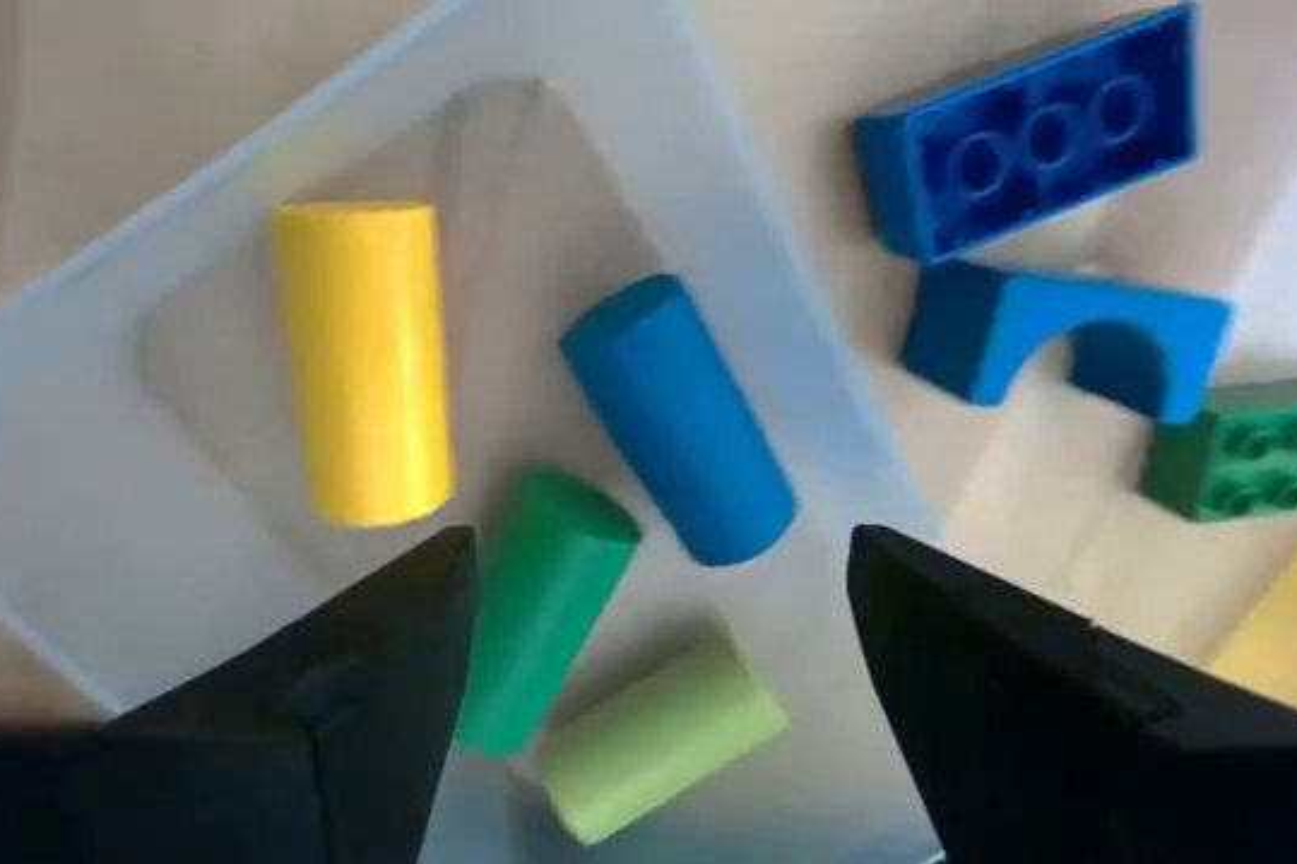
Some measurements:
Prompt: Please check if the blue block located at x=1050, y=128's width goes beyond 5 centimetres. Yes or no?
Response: No.

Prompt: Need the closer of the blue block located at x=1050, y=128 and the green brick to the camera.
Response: The blue block.

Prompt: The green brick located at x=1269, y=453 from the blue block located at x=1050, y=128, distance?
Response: 11.2 centimetres.

